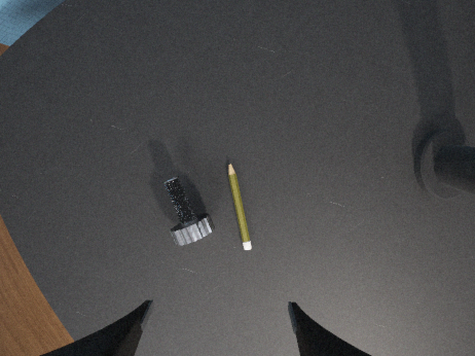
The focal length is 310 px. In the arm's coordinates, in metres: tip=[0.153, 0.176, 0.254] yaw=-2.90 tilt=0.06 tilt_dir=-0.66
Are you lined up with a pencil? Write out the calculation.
Pencil: pixel (239, 208)
Spot straight below the gripper: (238, 206)
Offset right in the image ≈ 0.000 m
Offset up in the image ≈ -0.001 m
Image right, in the arm's axes = (cos(yaw), sin(yaw)) = (cos(-2.90), sin(-2.90)) = (-0.971, -0.239)
Image up, in the arm's axes = (-sin(yaw), cos(yaw)) = (0.239, -0.971)
Move = offset right · image right + offset up · image up = 0.000 · (-0.971, -0.239) + (-0.001) · (0.239, -0.971) = (0.000, 0.001) m
Target = tip + move = (0.153, 0.176) + (0.000, 0.001) = (0.153, 0.177) m
Length of the move = √(0.000² + 0.001²) = 0.001 m
Lined up (within 0.02 m)? 0.001 < 0.02, so yes
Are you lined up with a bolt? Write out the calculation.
Bolt: pixel (189, 222)
Spot straight below the gripper: (238, 206)
Offset right in the image ≈ -0.052 m
Offset up in the image ≈ -0.012 m
Image right, in the arm's axes = (cos(yaw), sin(yaw)) = (cos(-2.90), sin(-2.90)) = (-0.971, -0.239)
Image up, in the arm's axes = (-sin(yaw), cos(yaw)) = (0.239, -0.971)
Move = offset right · image right + offset up · image up = -0.052 · (-0.971, -0.239) + (-0.012) · (0.239, -0.971) = (0.048, 0.024) m
Target = tip + move = (0.153, 0.176) + (0.048, 0.024) = (0.201, 0.200) m
Length of the move = √(0.048² + 0.024²) = 0.054 m
Lined up (within 0.02 m)? 0.054 ≥ 0.02, so no
